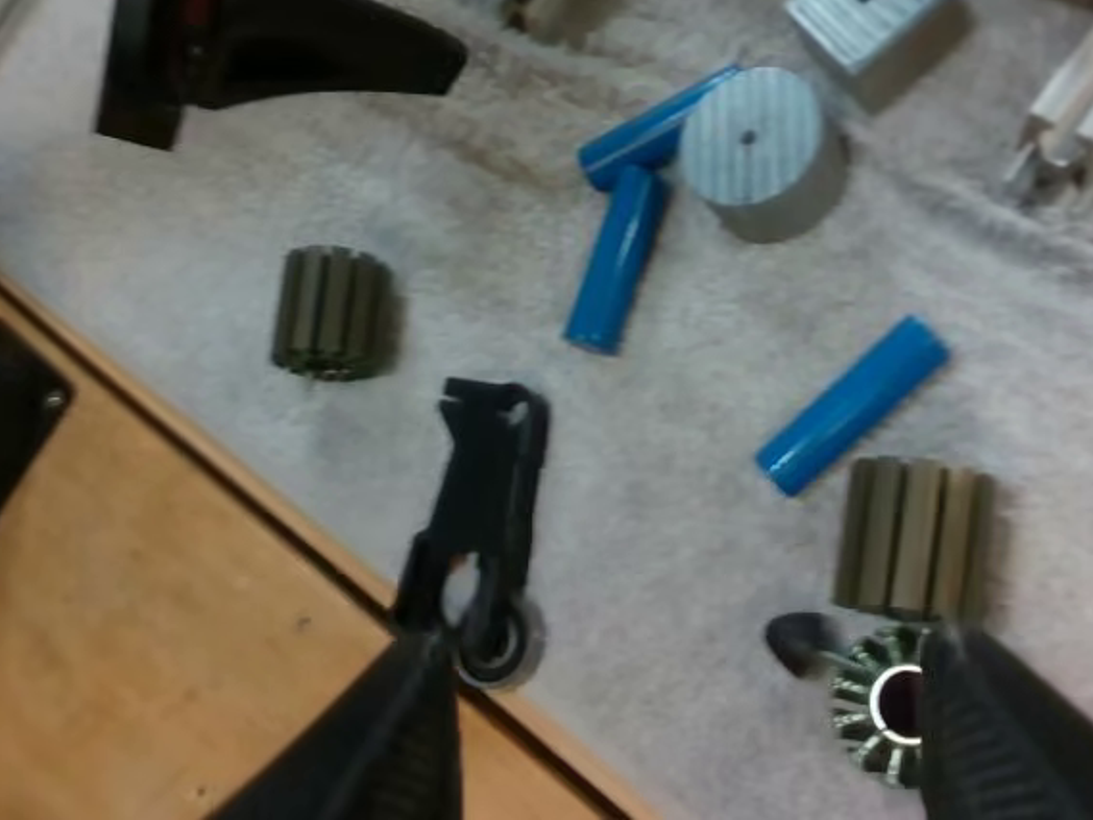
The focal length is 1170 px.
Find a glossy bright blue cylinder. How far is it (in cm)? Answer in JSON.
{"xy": [623, 248], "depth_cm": 40.1}
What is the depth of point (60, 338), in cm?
53.7
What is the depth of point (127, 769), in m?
0.440
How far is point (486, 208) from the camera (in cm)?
45.0
